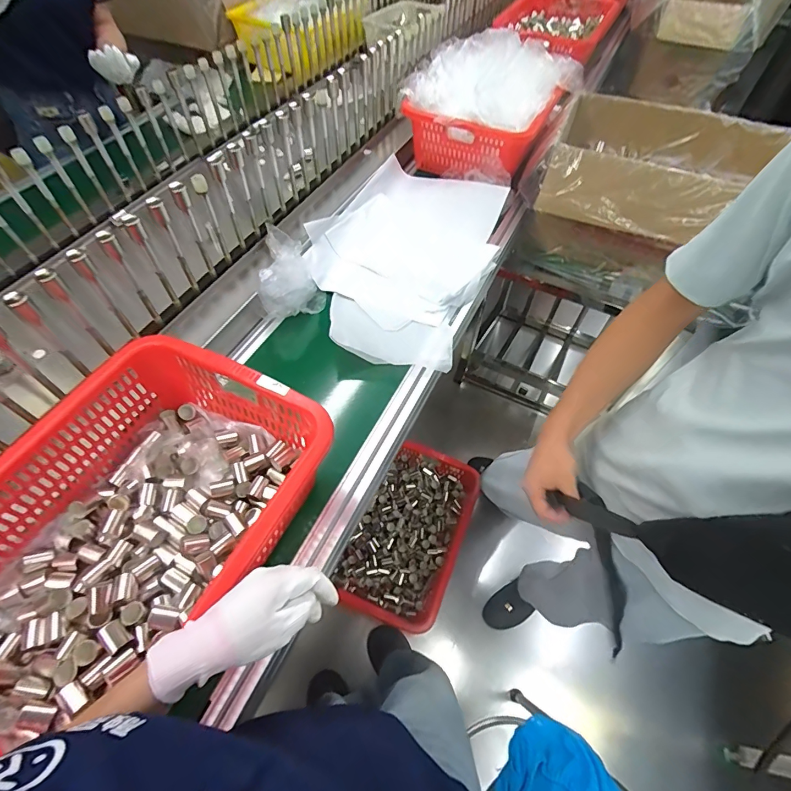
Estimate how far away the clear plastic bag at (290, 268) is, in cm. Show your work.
Endpoints: (268, 224), (313, 314)
Physical size ≈ 22.0 cm
Size in pixels = sqrt((313 - 268)^2 + (314 - 224)^2) = 101 px
Focal length ≈ 420 px
Depth = focal length * physical size / size in pixels = 420 * 22.0 / 101 = 91.5 cm
